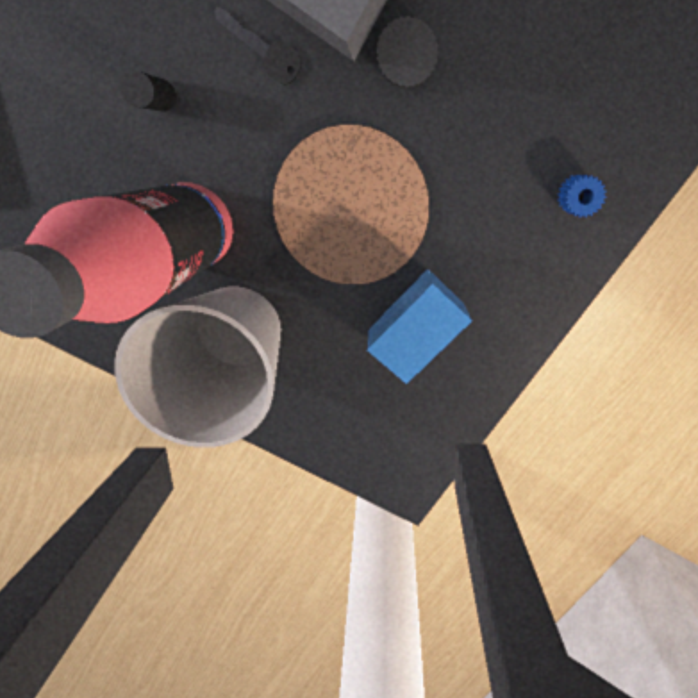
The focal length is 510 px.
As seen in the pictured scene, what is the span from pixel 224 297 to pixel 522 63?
0.702ft

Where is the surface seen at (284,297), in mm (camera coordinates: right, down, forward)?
(-41, -34, 341)

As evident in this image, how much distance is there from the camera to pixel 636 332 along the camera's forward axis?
40.18 inches

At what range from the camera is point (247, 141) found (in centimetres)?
30.7

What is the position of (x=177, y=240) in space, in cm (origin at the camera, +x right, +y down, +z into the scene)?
(-7.9, -5.1, 24.5)

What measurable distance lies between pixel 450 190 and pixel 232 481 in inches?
41.32

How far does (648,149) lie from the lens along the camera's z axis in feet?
0.952

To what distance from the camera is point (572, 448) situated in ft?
3.712

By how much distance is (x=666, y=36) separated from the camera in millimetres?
269

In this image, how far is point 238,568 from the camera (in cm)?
131.7

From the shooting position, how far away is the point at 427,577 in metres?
1.293

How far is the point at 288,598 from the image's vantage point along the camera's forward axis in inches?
52.95

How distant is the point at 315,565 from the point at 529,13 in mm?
1269

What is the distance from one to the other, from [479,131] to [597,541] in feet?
4.031
